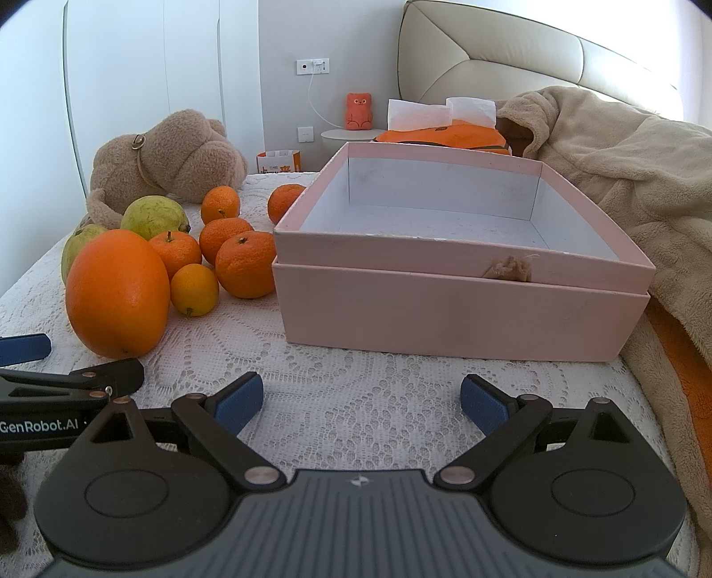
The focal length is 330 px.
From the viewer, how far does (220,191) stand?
11.38 inches

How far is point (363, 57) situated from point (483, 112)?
134.0 cm

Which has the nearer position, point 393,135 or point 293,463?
point 293,463

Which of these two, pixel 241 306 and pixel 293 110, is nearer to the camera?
pixel 241 306

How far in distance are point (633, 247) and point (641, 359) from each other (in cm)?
6.9

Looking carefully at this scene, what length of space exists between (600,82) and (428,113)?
5.086 ft

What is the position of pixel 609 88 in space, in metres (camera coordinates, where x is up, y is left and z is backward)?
(1.057, -1.244, -1.044)

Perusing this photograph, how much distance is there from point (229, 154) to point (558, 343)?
379 mm

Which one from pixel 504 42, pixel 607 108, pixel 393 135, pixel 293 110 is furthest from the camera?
pixel 293 110

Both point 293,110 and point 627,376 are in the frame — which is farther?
point 293,110

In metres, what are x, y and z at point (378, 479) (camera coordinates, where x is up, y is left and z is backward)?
(-0.034, -0.003, -0.055)

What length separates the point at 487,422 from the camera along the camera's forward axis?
0.105 metres

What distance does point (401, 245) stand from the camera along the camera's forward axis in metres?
0.134

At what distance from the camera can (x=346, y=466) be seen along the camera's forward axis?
0.129 meters

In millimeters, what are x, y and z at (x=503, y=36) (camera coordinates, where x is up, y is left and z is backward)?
(1162, -628, -1013)

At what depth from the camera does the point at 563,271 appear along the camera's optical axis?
0.129 meters

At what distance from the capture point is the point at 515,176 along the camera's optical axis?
1.011 ft

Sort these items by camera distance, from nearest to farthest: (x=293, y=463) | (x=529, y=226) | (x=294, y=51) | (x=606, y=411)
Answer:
(x=606, y=411) < (x=293, y=463) < (x=529, y=226) < (x=294, y=51)

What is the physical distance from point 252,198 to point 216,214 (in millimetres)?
100

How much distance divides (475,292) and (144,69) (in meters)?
1.005

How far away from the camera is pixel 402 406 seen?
153mm

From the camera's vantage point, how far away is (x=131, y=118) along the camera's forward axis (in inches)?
24.12

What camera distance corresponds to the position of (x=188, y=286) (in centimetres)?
19.0
